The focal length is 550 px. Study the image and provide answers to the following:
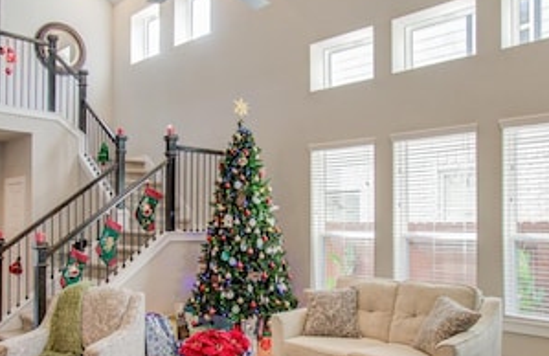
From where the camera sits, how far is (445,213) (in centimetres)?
523

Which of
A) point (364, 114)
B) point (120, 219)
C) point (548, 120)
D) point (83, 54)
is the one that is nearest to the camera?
point (548, 120)

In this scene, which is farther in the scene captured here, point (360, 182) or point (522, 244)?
point (360, 182)

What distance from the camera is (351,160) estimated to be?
6022 mm

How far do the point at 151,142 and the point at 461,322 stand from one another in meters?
6.11

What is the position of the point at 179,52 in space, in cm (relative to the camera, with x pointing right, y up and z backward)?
(-143, 186, -822)

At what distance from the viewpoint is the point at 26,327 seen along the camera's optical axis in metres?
6.13

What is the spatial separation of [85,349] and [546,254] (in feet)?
12.3

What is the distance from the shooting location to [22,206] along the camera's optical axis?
787 cm

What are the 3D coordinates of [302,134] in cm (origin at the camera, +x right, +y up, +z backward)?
(32, 50, -649)

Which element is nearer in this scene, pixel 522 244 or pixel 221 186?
pixel 522 244

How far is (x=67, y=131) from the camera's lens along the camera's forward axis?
817cm

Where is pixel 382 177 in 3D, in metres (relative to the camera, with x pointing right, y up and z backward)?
(1.11, 0.00, -5.67)

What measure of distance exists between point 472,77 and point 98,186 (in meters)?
5.39

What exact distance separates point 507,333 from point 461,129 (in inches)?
72.4

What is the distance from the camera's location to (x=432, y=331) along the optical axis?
385cm

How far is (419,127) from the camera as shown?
5.41 m

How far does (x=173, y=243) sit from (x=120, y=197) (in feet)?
2.80

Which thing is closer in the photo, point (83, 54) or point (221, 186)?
point (221, 186)

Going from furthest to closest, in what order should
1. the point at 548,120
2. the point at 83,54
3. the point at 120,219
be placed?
the point at 83,54 → the point at 120,219 → the point at 548,120

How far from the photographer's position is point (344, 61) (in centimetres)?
635

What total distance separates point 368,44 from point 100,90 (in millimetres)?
5318

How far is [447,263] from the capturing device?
523 centimetres
